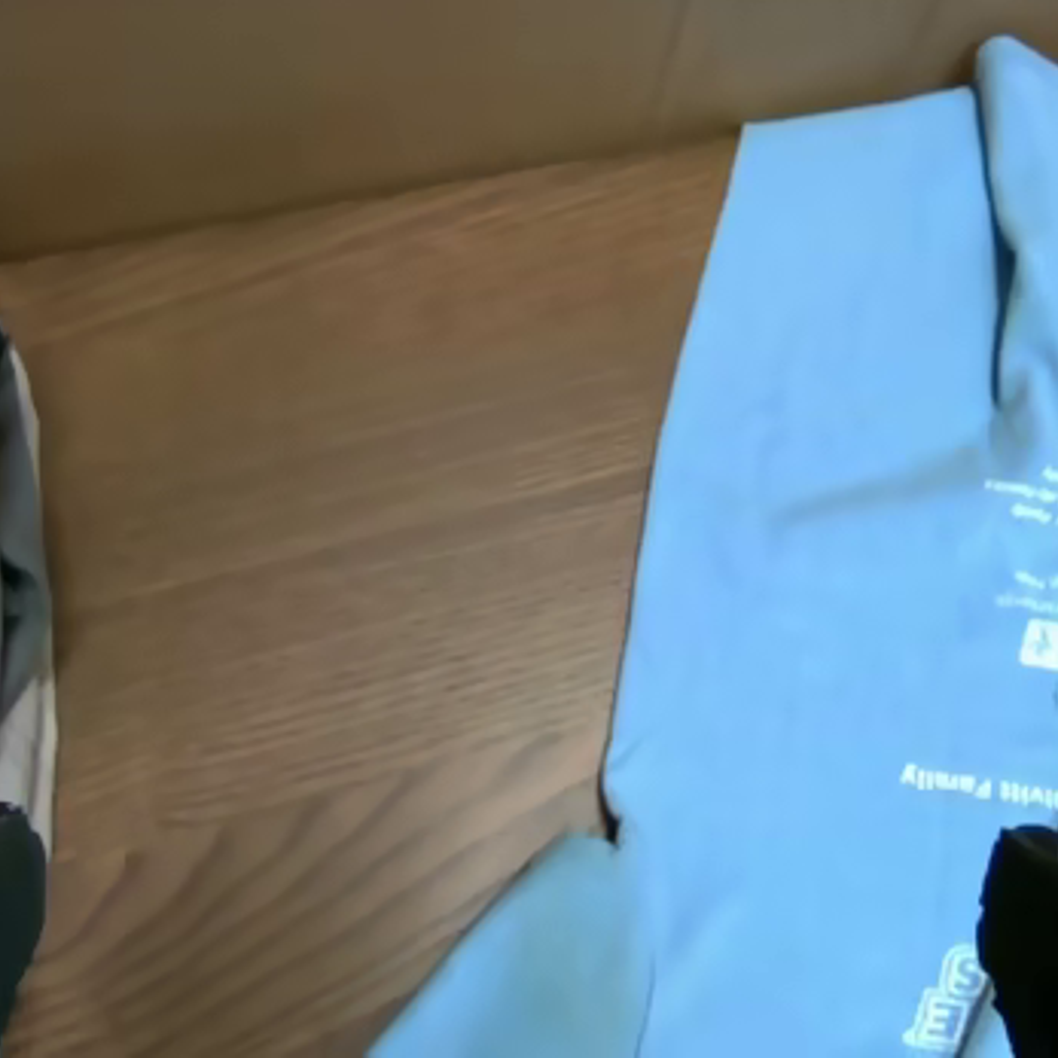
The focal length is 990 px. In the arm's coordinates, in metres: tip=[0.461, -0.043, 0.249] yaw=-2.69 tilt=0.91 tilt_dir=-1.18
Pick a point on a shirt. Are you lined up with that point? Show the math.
Shirt: at (516, 968)
Spot straight below the gripper: (453, 952)
Error right in the picture ≈ 0.021 m
Error up in the picture ≈ -0.005 m
Picture right, in the arm's axes = (cos(yaw), sin(yaw)) = (cos(-2.69), sin(-2.69)) = (-0.900, -0.436)
Picture up, in the arm's axes = (-sin(yaw), cos(yaw)) = (0.436, -0.900)
Move = error right × picture right + error up × picture up = 0.021 × (-0.900, -0.436) + (-0.005) × (0.436, -0.900) = (-0.021, -0.005) m
Goal = tip + move = (0.461, -0.043) + (-0.021, -0.005) = (0.440, -0.048) m
Distance to move = √((-0.021)² + (-0.005)²) = 0.022 m
Lined up (within 0.02 m)? 0.022 ≥ 0.02, so no
